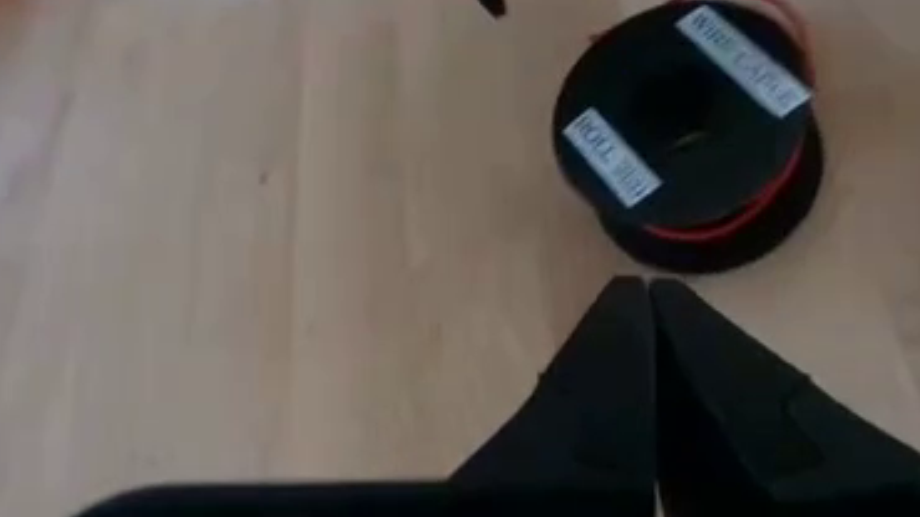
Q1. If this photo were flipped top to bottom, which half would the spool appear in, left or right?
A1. right

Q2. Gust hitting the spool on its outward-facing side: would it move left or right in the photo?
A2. left

